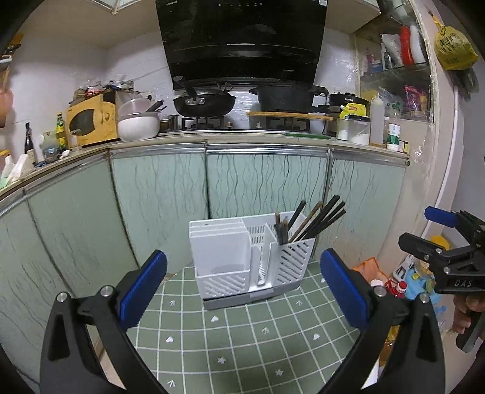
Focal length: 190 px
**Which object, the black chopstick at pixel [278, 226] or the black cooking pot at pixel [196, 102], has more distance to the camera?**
black cooking pot

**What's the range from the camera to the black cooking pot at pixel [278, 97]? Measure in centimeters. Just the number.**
75.4

